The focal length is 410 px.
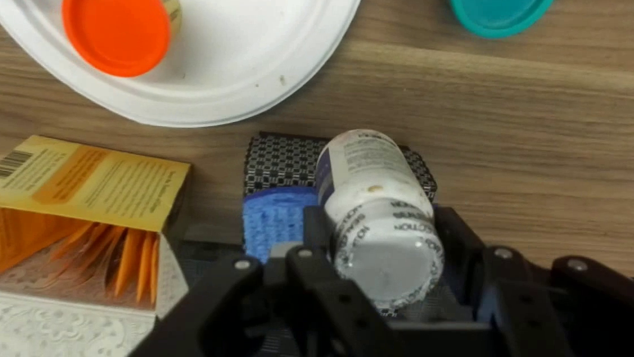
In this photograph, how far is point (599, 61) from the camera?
0.27 m

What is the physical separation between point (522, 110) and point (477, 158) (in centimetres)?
4.3

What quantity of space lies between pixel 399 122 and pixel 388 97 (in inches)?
0.79

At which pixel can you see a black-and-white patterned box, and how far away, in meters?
(279, 162), 0.247 meters

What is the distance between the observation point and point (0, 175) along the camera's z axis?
9.43 inches

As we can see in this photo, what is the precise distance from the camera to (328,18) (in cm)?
23.6

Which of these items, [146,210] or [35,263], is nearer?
[146,210]

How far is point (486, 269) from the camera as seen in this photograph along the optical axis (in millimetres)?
119

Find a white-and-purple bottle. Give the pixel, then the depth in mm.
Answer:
[373, 173], 161 mm

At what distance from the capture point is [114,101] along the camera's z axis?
25.5cm

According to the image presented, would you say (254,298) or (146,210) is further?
(146,210)

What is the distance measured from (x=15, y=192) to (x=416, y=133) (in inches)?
9.97

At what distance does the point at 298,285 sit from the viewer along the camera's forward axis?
11.1 cm

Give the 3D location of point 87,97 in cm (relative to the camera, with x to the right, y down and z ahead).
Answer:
(-14.3, -5.1, 25.3)

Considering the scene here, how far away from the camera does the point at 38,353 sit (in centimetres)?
26.2

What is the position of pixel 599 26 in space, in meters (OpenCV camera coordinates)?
(0.175, -0.094, 0.262)

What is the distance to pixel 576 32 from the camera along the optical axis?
263mm

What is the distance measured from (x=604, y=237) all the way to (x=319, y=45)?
11.23 inches

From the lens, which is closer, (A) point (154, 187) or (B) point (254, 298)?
(B) point (254, 298)
